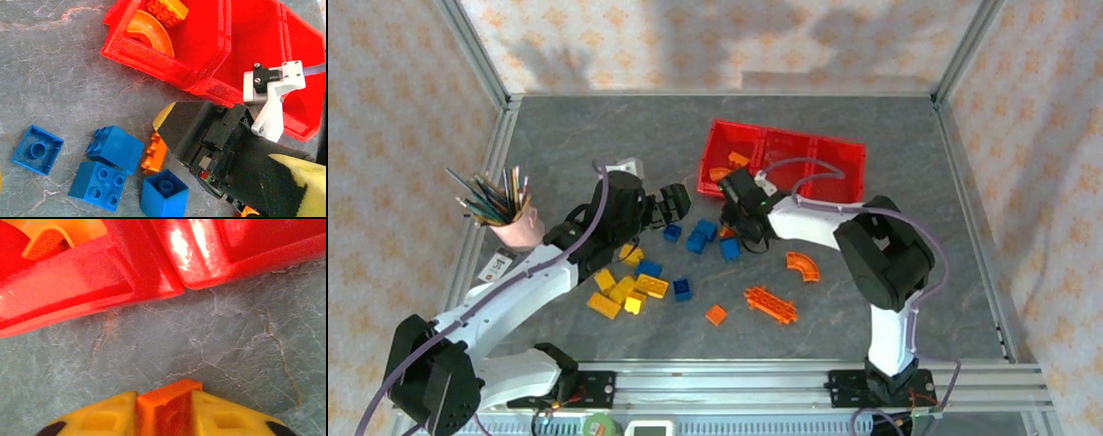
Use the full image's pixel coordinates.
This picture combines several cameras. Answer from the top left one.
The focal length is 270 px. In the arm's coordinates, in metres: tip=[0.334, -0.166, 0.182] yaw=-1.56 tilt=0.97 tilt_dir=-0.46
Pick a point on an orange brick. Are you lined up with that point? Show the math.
Orange brick: pixel (166, 8)
Spot straight below the gripper: (23, 174)
Gap right in the picture ≈ 0.144 m
Gap up in the picture ≈ 0.197 m
Picture right, in the arm's axes = (cos(yaw), sin(yaw)) = (cos(-1.56), sin(-1.56)) = (0.011, -1.000)
Picture up, in the arm's axes = (-sin(yaw), cos(yaw)) = (1.000, 0.011)
Move = gap right × picture right + gap up × picture up = 0.144 × (0.011, -1.000) + 0.197 × (1.000, 0.011) = (0.199, -0.142) m
Target = tip + move = (0.334, -0.166) + (0.199, -0.142) = (0.533, -0.308) m
Length of the move = √(0.199² + (-0.142)²) = 0.244 m
Lined up (within 0.02 m)? 0.244 ≥ 0.02, so no
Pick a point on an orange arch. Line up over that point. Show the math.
Orange arch: pixel (152, 34)
Spot straight below the gripper: (23, 174)
Gap right in the picture ≈ 0.129 m
Gap up in the picture ≈ 0.162 m
Picture right, in the arm's axes = (cos(yaw), sin(yaw)) = (cos(-1.56), sin(-1.56)) = (0.011, -1.000)
Picture up, in the arm's axes = (-sin(yaw), cos(yaw)) = (1.000, 0.011)
Move = gap right × picture right + gap up × picture up = 0.129 × (0.011, -1.000) + 0.162 × (1.000, 0.011) = (0.163, -0.127) m
Target = tip + move = (0.334, -0.166) + (0.163, -0.127) = (0.497, -0.293) m
Length of the move = √(0.163² + (-0.127)²) = 0.207 m
Lined up before the move (within 0.02 m)? 0.207 ≥ 0.02, so no
